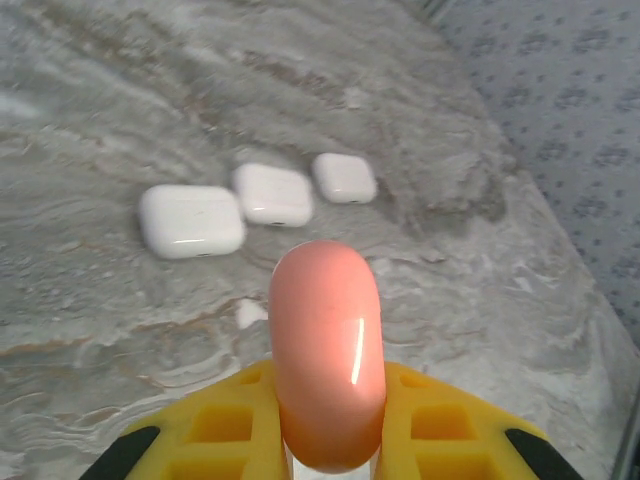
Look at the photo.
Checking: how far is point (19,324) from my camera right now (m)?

Point (19,324) sits about 0.174 m away.

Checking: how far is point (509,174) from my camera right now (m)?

Point (509,174) sits about 0.598 m away.

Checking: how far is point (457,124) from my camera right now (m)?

Point (457,124) sits about 0.566 m away.

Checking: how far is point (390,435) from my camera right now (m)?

Point (390,435) sits about 0.065 m away.

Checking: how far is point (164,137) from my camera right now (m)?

Point (164,137) sits about 0.263 m away.

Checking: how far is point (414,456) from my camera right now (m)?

Point (414,456) sits about 0.059 m away.

